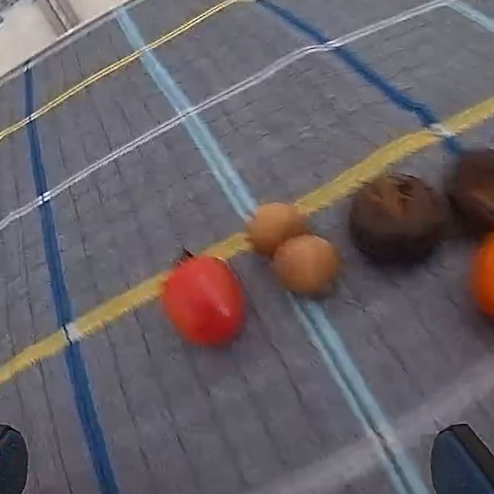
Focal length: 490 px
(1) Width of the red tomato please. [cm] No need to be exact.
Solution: For the red tomato, the width is 3 centimeters.
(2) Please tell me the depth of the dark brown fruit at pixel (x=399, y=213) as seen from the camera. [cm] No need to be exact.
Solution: The estimated depth of the dark brown fruit at pixel (x=399, y=213) from the camera is 17 centimeters.
